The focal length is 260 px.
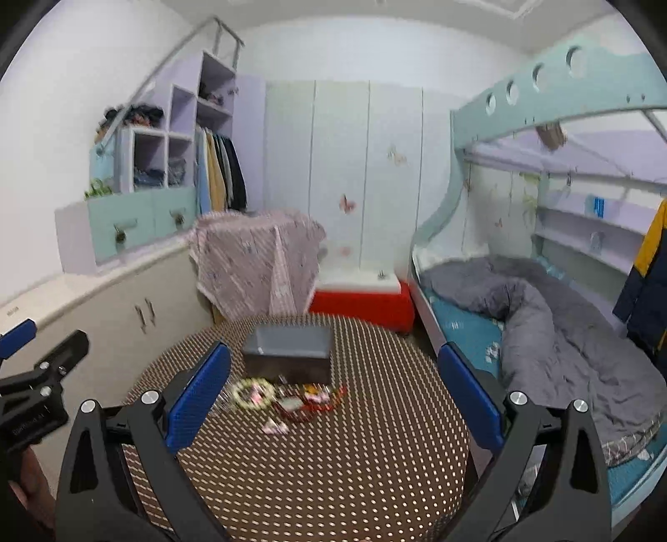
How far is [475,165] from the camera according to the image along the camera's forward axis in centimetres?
157.3

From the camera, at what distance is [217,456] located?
9.45 inches

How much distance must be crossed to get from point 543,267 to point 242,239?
72.89 inches

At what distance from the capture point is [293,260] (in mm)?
1335

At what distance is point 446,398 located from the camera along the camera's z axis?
13.81 inches

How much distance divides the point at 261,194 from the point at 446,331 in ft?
4.771

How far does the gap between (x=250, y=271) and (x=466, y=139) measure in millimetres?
1491

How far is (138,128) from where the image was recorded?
735mm

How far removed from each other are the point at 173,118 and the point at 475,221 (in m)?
2.157

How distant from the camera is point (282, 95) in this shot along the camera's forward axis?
153.2 cm

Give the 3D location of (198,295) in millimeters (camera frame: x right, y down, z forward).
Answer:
(-699, 121, 1217)

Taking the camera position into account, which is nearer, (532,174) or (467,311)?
(467,311)

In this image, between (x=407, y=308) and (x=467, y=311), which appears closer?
(x=467, y=311)

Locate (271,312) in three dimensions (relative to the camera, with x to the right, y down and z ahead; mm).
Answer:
(-284, 185, 1168)

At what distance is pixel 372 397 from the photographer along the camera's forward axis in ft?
1.204

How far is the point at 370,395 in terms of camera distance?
1.222ft

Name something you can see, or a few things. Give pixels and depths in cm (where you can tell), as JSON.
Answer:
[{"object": "grey duvet", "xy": [562, 333]}, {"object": "dark open-topped box", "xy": [288, 355], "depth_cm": 36.8}]

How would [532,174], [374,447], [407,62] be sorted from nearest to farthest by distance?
[374,447], [407,62], [532,174]
